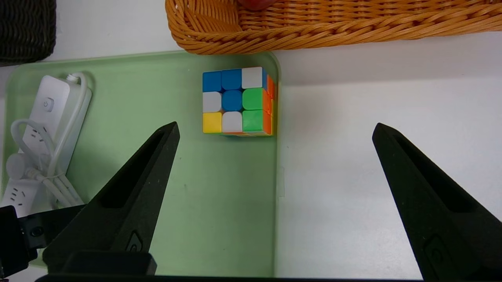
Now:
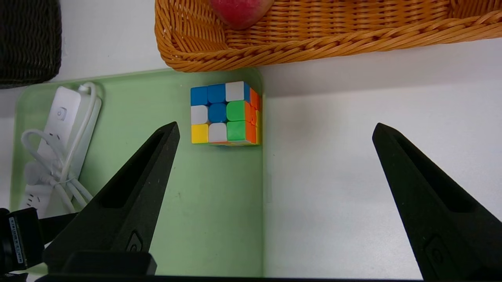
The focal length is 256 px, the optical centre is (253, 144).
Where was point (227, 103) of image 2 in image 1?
[243, 90]
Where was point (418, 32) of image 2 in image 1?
[465, 17]
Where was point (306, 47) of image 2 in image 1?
[336, 31]
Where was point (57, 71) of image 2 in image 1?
[52, 49]
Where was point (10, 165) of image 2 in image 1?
out of view
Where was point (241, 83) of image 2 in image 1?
[259, 68]
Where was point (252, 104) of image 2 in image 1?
[269, 92]
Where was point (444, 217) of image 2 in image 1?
on the gripper
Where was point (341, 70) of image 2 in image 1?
[363, 59]
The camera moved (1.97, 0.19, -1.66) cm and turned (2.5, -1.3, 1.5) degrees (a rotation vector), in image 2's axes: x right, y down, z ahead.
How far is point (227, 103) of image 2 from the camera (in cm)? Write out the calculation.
Same point in image 1: (243, 90)
Lens distortion: small
With the camera's turn undone = (243, 90) rotated by (-2.5, 1.3, -1.5) degrees = (248, 102)
Shift in x = 248 − 227 = 21 px
Pixels from centre = 248 − 253 = -5 px
Depth = (focal length × move right − pixels from centre × move ahead) / shift = (256 × 1.97 − (-5) × (-1.66)) / 21 = (504.32 − 8.3) / 21 = 496.02 / 21 = 23.6 cm
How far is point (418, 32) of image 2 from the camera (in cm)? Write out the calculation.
Same point in image 1: (465, 17)
Lens distortion: small
With the camera's turn undone = (465, 17) rotated by (-2.5, 1.3, -1.5) degrees = (467, 23)
Shift in x = 467 − 418 = 49 px
Pixels from centre = 467 − 253 = 214 px
Depth = (focal length × move right − pixels from centre × move ahead) / shift = (256 × 1.97 − 214 × (-1.66)) / 49 = (504.32 − (-355.24)) / 49 = 859.56 / 49 = 17.5 cm
